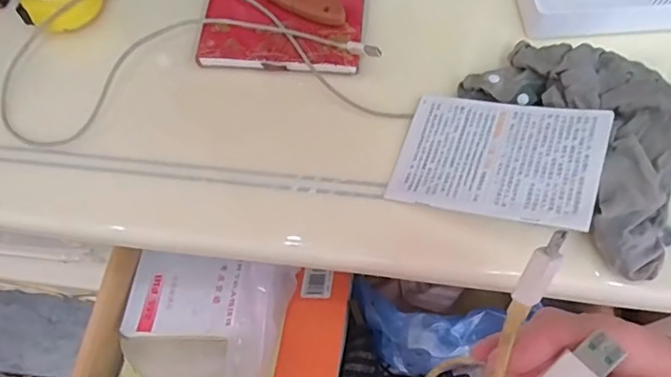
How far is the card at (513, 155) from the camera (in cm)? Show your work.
Edges: (404, 139), (601, 173)
True size: about 15.5 cm
Size in the image = sqrt((601 - 404)^2 + (173 - 139)^2) = 200 px
Focal length: about 510 px
Distance = focal length * true size / size in the image = 510 * 15.5 / 200 = 39.5 cm
